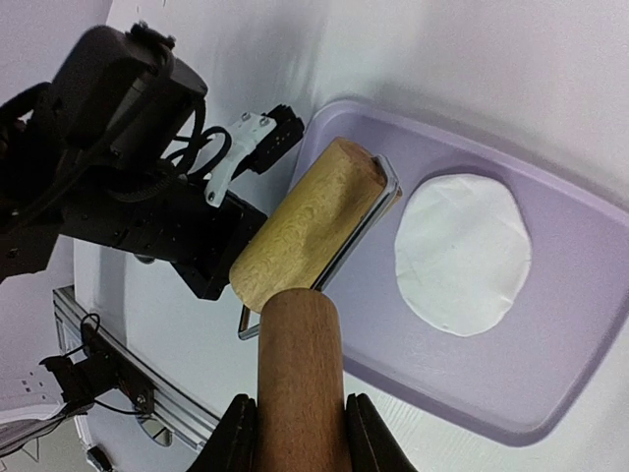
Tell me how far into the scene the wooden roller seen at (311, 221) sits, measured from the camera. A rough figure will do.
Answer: 14 centimetres.
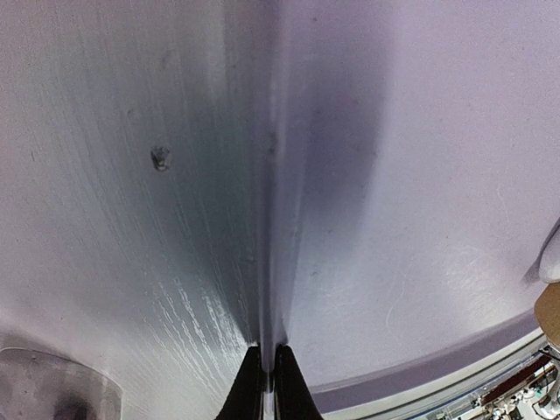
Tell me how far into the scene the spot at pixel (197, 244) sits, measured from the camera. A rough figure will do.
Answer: 6 centimetres.
